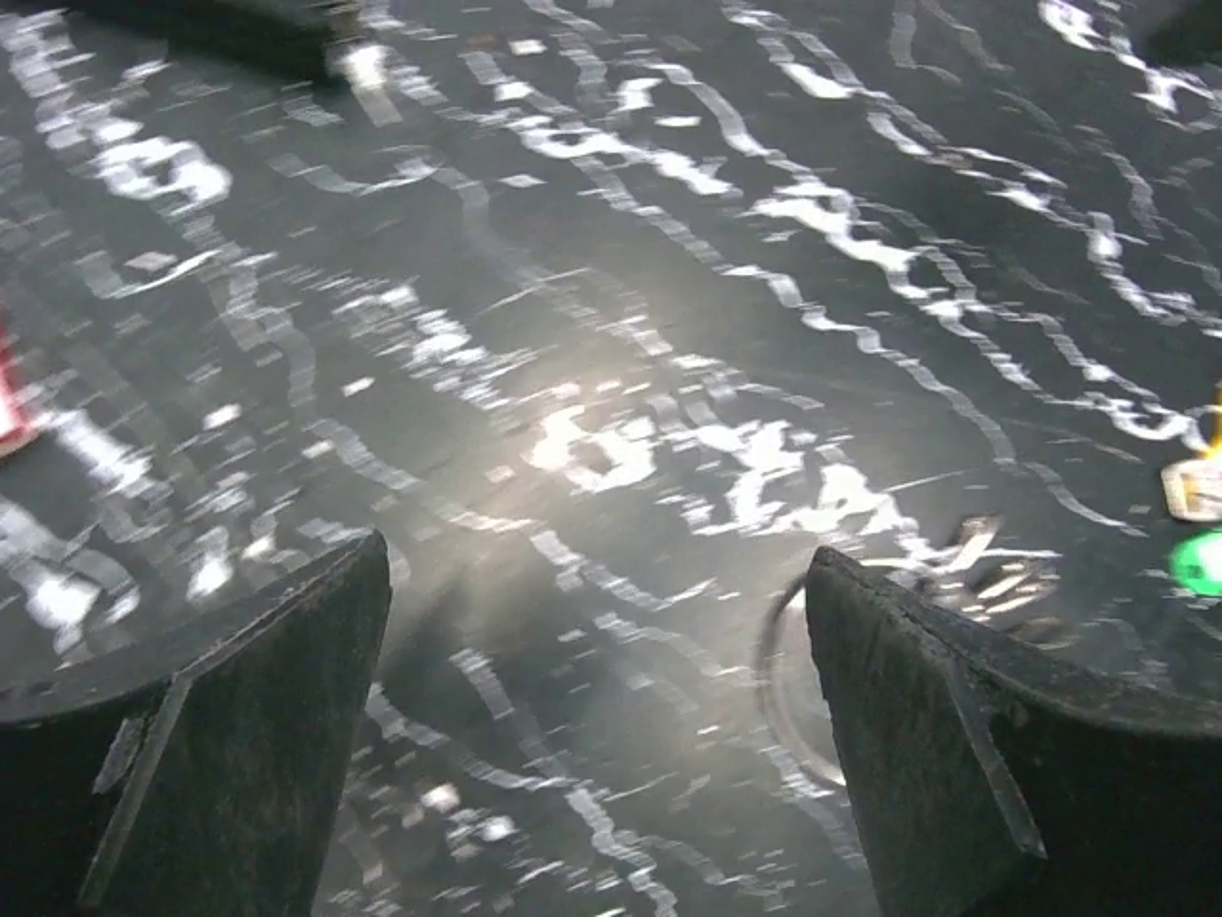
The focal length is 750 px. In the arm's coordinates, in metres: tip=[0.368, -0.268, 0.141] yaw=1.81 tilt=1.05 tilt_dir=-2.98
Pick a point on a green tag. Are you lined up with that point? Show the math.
Green tag: pixel (1198, 558)
Spot straight below the gripper: (550, 576)
Offset right in the image ~ 0.256 m
Offset up in the image ~ 0.008 m
Image right, in the arm's axes = (cos(yaw), sin(yaw)) = (cos(1.81), sin(1.81)) = (-0.237, 0.972)
Image up, in the arm's axes = (-sin(yaw), cos(yaw)) = (-0.972, -0.237)
Move = offset right * image right + offset up * image up = 0.256 * (-0.237, 0.972) + 0.008 * (-0.972, -0.237) = (-0.068, 0.247) m
Goal = tip + move = (0.368, -0.268) + (-0.068, 0.247) = (0.300, -0.021) m
Length of the move = sqrt((-0.068)**2 + 0.247**2) = 0.256 m
Lined up (within 0.02 m)? 0.256 >= 0.02, so no
